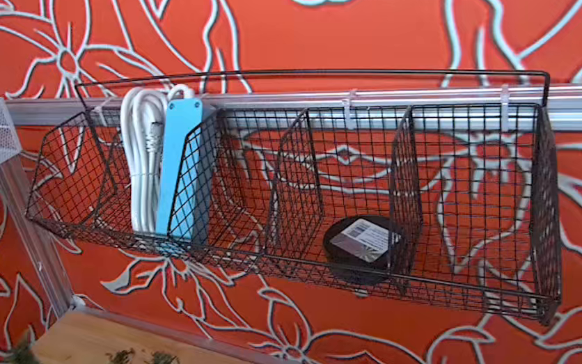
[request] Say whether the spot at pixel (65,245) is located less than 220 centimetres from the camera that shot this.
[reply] yes
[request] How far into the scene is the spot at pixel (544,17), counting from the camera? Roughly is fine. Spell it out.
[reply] forty-one centimetres
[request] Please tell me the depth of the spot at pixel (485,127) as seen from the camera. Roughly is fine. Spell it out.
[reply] forty-four centimetres
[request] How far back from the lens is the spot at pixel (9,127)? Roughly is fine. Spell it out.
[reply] sixty-seven centimetres
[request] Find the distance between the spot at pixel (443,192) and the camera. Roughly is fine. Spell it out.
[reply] fifty-two centimetres
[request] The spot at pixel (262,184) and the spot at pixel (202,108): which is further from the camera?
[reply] the spot at pixel (262,184)
